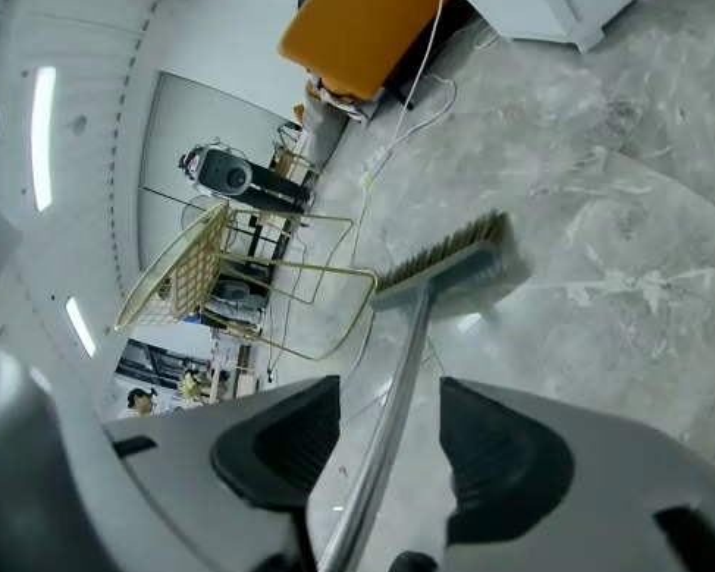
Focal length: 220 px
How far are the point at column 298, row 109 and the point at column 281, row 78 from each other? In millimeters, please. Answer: 772 millimeters
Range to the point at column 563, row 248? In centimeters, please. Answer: 20 centimeters
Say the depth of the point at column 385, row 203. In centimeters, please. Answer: 68 centimeters
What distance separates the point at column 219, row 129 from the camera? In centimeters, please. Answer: 257 centimeters
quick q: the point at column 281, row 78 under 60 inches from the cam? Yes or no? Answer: no
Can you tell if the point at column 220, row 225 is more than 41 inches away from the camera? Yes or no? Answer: no
